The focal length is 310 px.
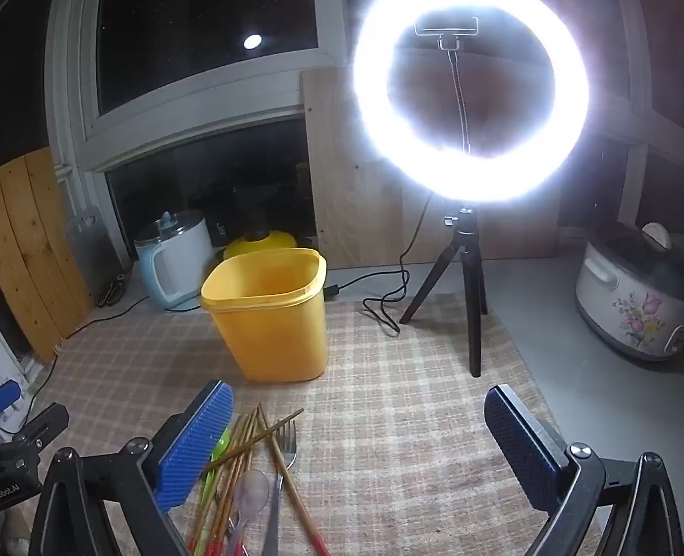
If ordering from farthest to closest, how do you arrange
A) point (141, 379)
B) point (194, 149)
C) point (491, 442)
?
point (194, 149), point (141, 379), point (491, 442)

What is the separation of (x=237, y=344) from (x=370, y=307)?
24.1 centimetres

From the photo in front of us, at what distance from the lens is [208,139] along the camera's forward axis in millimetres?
620

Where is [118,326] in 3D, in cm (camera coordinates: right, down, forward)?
(-48.8, 9.7, 52.6)

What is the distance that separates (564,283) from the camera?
0.512 m

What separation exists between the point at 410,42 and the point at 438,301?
0.545 metres

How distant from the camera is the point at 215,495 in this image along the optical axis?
0.792 feet

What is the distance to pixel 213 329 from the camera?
496mm

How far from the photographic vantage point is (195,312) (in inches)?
21.55

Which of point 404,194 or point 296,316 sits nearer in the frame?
point 296,316

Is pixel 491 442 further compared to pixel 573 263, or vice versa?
pixel 573 263

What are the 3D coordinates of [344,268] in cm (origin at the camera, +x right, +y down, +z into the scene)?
(0.6, -1.9, 64.1)

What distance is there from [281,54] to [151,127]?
33.3 cm

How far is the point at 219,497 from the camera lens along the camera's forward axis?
23.9 centimetres

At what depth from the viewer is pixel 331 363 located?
40.7 centimetres

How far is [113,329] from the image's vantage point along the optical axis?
520mm

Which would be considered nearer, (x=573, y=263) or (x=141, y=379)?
(x=141, y=379)

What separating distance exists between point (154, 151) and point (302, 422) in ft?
2.279

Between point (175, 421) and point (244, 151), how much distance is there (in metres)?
0.681

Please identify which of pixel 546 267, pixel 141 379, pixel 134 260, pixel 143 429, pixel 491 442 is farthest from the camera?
pixel 134 260

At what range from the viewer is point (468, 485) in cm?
23.0

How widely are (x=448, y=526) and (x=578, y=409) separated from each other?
223 mm

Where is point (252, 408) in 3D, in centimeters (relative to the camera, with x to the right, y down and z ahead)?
(-11.5, 16.3, 34.9)
